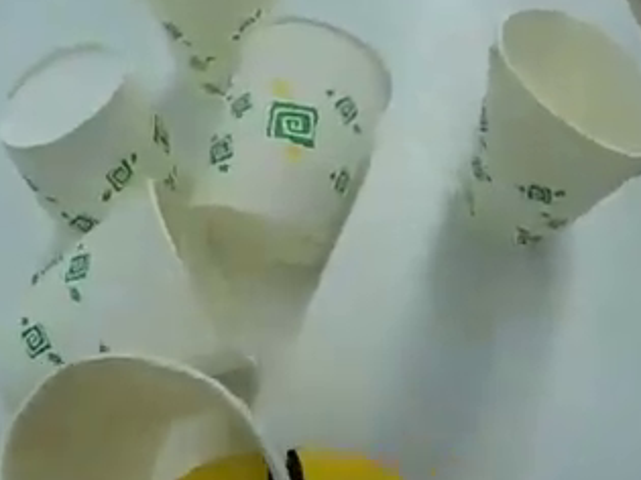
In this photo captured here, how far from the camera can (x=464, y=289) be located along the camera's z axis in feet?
0.604

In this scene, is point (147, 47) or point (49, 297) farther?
point (147, 47)

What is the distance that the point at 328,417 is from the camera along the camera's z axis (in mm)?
159

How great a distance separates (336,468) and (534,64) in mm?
160

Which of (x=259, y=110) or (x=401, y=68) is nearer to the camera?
(x=259, y=110)

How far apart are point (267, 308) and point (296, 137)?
73 millimetres

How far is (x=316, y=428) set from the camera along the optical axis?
157 mm

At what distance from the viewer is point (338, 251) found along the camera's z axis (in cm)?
19.1

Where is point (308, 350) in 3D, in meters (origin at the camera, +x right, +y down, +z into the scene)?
(-0.005, 0.045, 0.171)

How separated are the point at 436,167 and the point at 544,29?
0.302 ft

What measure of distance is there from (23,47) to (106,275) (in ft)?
0.962

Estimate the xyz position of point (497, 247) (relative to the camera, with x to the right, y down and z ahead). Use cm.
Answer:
(8.5, 0.3, 19.4)

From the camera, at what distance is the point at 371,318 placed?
177 millimetres

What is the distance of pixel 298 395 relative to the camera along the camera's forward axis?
6.40 inches

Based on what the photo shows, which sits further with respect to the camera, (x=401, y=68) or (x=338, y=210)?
(x=401, y=68)

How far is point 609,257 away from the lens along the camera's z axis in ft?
0.636

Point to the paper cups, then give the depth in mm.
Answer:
(269, 147), 142 mm

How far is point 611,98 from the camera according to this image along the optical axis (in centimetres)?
13.9
